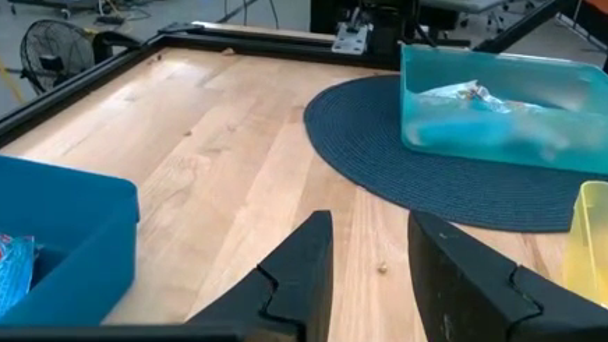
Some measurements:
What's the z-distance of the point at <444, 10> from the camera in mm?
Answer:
878 mm
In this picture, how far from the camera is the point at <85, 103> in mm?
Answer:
535 mm
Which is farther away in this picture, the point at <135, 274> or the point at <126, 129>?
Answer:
The point at <126, 129>
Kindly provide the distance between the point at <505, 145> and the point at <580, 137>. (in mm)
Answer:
70 mm
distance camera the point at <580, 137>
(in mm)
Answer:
425 mm
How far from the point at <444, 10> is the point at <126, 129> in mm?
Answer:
673 mm
